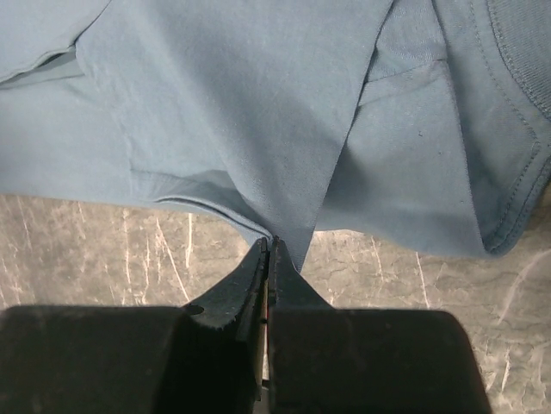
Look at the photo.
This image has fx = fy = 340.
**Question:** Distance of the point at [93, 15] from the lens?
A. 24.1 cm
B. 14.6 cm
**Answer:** A

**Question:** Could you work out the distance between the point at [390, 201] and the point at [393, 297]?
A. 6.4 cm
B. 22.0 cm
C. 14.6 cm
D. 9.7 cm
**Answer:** A

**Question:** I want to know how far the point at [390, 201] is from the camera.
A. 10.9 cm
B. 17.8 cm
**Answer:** B

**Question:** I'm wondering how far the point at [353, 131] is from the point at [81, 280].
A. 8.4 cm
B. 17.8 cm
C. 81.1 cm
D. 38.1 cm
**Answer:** D

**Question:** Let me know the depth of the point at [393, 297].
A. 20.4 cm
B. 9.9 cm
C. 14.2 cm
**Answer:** A

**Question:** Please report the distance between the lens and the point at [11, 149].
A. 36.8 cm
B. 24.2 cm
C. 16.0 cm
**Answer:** A

